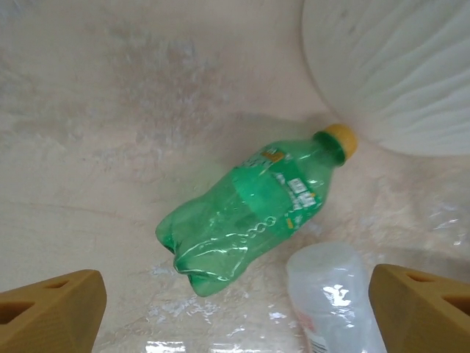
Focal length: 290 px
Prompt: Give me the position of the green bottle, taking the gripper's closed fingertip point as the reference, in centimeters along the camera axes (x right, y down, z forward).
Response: [1.3, -0.5, 8.6]

